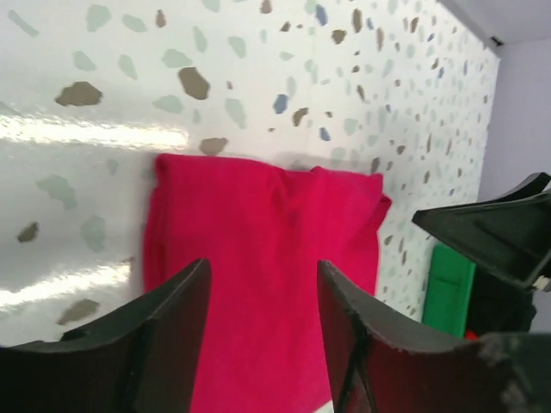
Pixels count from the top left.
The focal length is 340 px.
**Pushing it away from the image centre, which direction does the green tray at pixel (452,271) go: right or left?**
right

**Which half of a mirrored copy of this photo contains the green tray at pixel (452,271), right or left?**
left

